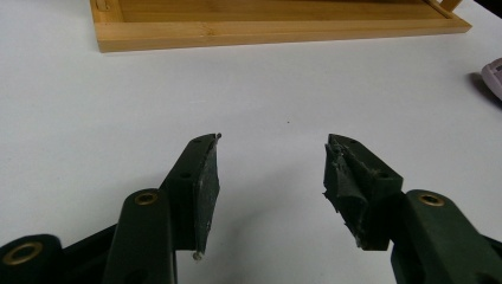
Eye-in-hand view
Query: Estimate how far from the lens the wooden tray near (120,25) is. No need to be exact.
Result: ~0.18 m
